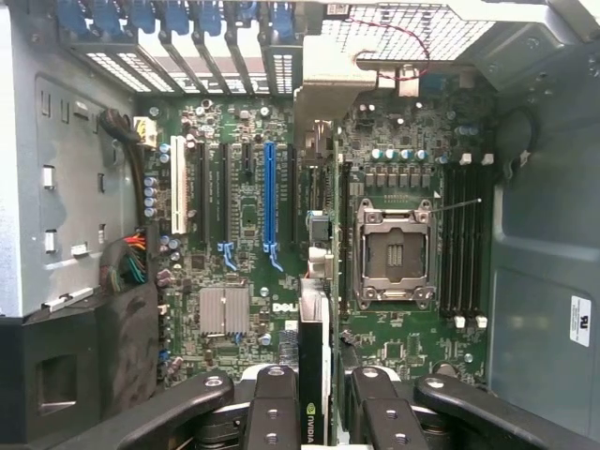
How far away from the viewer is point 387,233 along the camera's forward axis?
1.114 ft

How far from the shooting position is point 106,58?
0.802 ft

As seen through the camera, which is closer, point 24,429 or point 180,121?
point 24,429

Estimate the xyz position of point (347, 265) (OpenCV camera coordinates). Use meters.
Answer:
(0.044, 0.034, 0.341)

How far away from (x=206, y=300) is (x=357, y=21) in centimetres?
25.5

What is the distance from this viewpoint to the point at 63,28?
0.221 metres

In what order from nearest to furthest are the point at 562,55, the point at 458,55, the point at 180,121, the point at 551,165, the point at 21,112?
the point at 21,112
the point at 562,55
the point at 551,165
the point at 458,55
the point at 180,121

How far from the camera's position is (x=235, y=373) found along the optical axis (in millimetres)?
348

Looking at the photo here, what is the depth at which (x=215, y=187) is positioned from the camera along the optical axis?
1.103ft

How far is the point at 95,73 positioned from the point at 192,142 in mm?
89

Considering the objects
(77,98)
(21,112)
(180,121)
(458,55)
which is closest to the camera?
(21,112)

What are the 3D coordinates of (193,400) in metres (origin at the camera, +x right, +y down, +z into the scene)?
(-0.025, 0.041, 0.088)

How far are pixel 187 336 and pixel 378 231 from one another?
7.94 inches

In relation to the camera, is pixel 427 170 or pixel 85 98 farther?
pixel 427 170

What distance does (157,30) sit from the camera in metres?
0.221

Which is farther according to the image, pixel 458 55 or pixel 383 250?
pixel 383 250

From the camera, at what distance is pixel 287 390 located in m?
0.095

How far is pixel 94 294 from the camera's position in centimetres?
26.1

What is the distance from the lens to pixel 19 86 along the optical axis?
0.640 ft

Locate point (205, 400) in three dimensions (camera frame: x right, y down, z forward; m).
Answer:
(-0.023, 0.042, 0.090)

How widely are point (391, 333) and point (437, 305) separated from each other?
5.1cm

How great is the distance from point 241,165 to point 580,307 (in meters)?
0.278

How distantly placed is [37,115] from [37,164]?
0.028 metres
